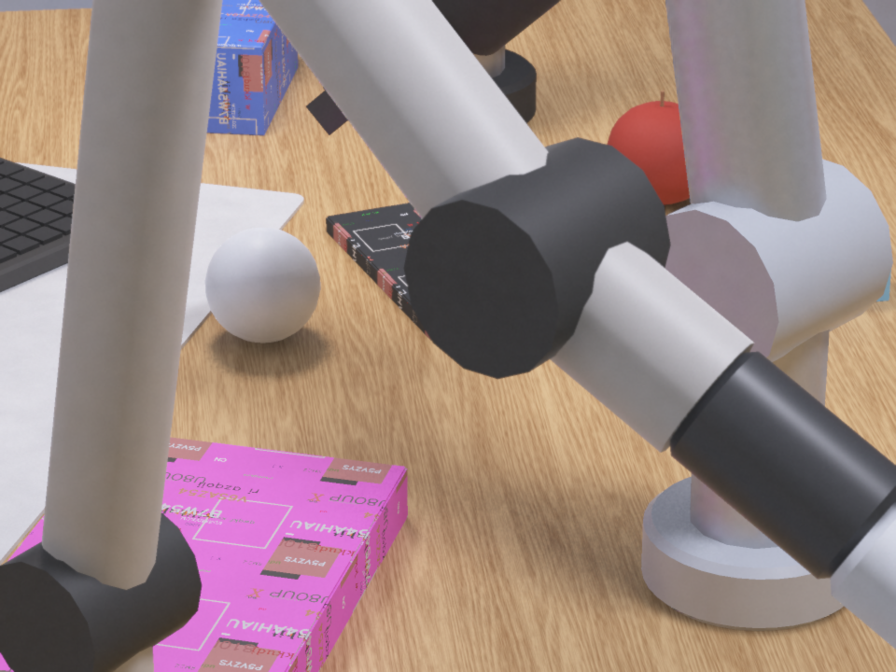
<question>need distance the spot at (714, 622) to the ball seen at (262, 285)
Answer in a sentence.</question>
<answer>The ball seen at (262, 285) lies at a distance from the spot at (714, 622) of about 1.2 feet.</answer>
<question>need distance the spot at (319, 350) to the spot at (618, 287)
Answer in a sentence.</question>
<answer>The spot at (618, 287) lies at a distance from the spot at (319, 350) of about 2.6 feet.</answer>
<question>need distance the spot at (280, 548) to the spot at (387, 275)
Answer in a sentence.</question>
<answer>The spot at (387, 275) lies at a distance from the spot at (280, 548) of about 1.2 feet.</answer>
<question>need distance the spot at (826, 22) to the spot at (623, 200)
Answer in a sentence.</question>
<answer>The spot at (623, 200) lies at a distance from the spot at (826, 22) of about 4.3 feet.</answer>
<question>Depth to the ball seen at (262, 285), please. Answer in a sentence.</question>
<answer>The distance between the lens and the ball seen at (262, 285) is 5.5 feet.</answer>
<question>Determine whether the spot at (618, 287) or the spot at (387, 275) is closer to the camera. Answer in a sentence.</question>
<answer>For the spot at (618, 287) versus the spot at (387, 275), closer to the camera is the spot at (618, 287).</answer>
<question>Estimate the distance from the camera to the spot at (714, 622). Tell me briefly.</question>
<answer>The spot at (714, 622) is at a depth of 4.7 feet.</answer>
